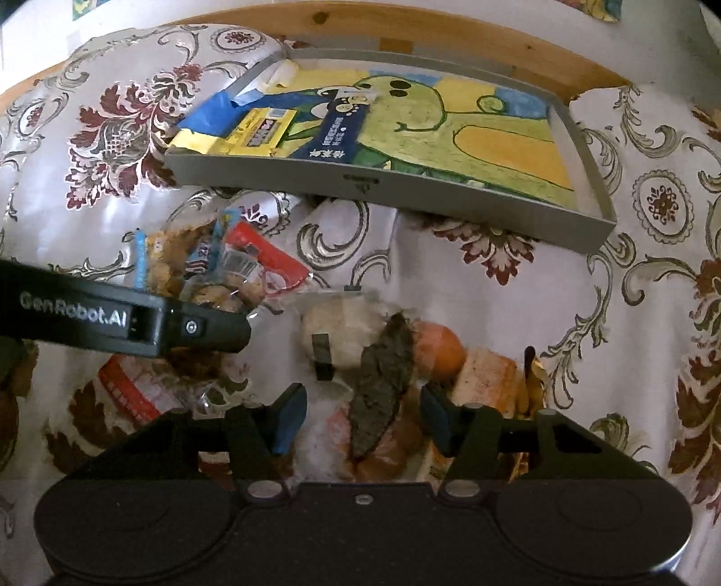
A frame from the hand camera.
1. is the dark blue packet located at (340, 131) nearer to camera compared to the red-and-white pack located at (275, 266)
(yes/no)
no
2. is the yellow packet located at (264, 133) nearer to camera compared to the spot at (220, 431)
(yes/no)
no
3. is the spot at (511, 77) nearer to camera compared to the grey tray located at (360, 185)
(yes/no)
no
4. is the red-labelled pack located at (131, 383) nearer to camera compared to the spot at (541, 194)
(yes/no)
yes
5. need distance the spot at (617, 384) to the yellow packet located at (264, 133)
Around 33.5 centimeters.
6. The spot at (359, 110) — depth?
Depth: 28.3 centimeters.
